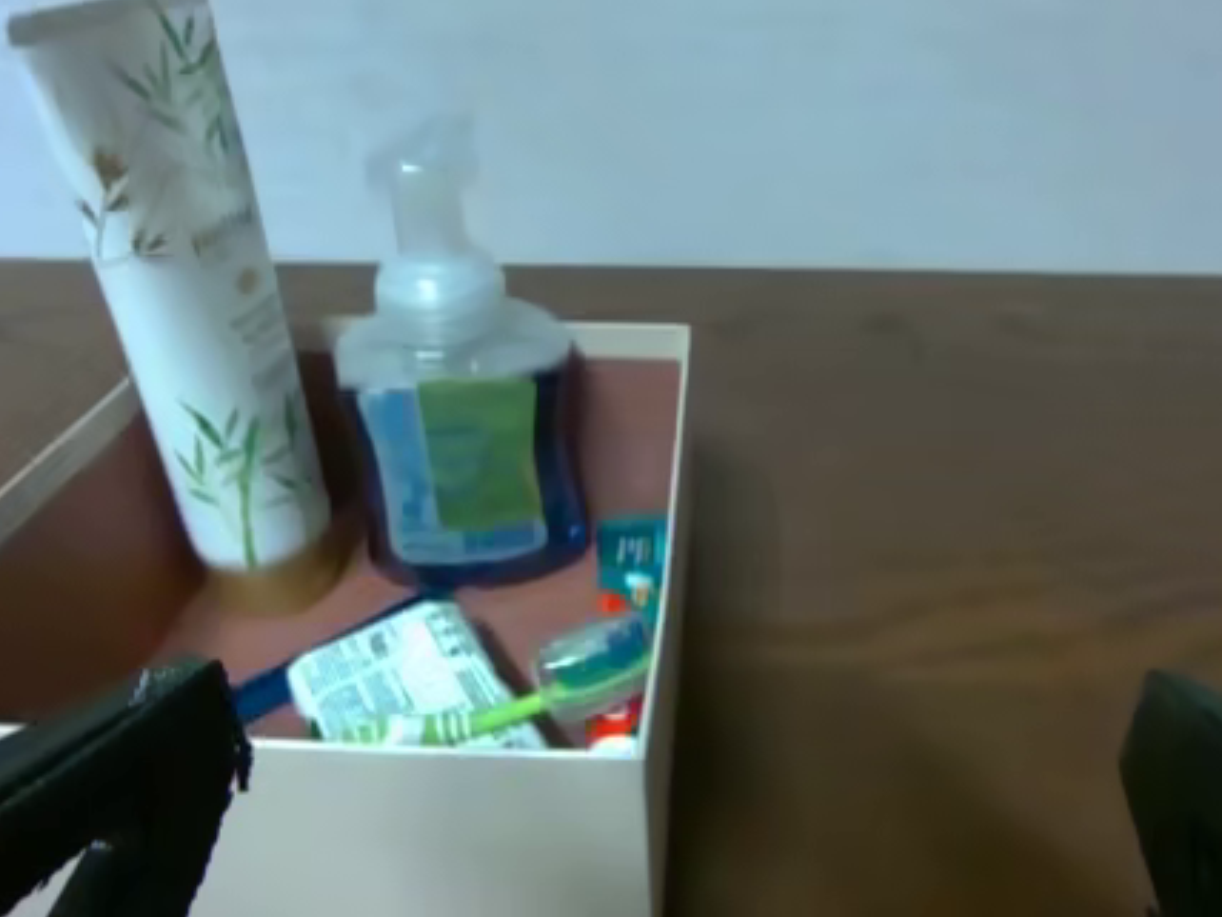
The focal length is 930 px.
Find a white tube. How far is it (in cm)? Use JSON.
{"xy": [121, 52], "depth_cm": 24.5}
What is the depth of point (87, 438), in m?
0.28
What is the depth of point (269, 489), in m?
0.30
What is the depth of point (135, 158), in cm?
24.8
